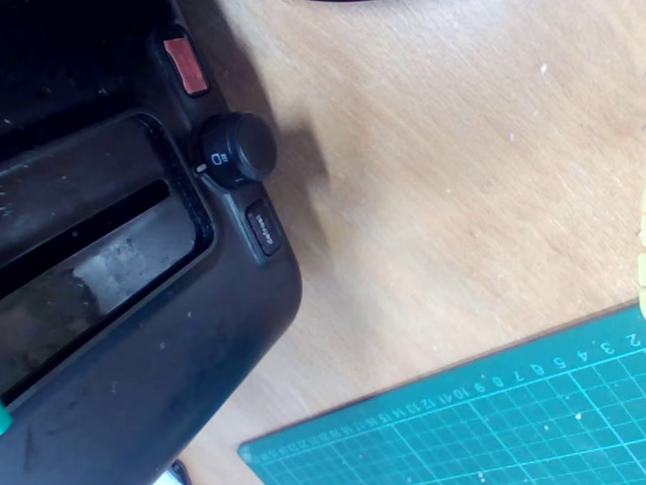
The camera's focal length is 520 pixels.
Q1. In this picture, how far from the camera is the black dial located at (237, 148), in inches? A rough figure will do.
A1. Close to 12 inches.

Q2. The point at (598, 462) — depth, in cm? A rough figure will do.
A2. The depth is 37 centimeters.

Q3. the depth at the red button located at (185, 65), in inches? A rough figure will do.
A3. 12 inches or so.

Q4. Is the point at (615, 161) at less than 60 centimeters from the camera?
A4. yep

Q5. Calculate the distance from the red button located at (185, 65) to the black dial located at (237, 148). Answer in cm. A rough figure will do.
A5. My estimate is 6 centimeters.

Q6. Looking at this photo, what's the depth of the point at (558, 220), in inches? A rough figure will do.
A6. Maybe 12 inches.

